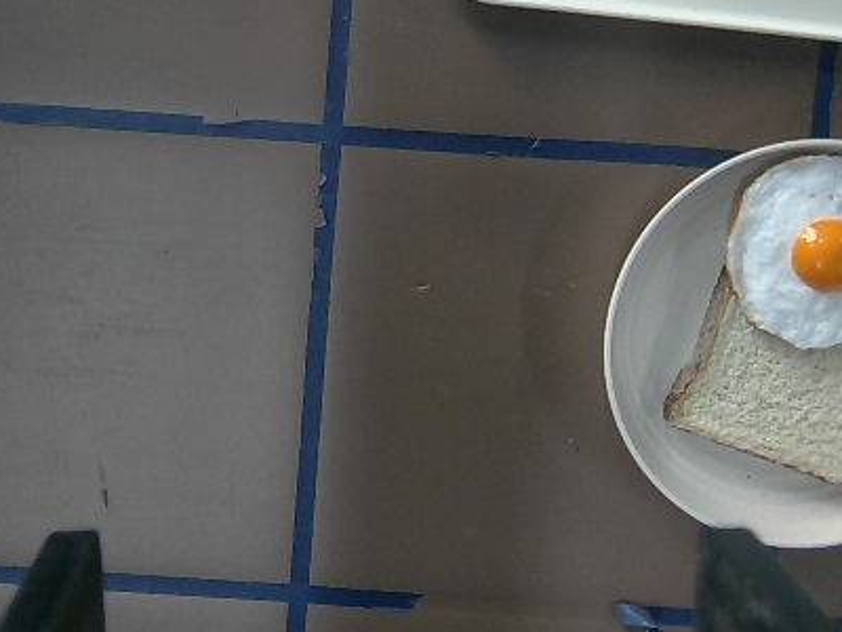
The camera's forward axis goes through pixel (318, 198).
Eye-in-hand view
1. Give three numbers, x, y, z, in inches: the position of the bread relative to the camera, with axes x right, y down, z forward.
[9.5, 4.1, 18.6]
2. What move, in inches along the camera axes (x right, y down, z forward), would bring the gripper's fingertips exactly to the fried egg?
[8.8, -1.6, 11.4]
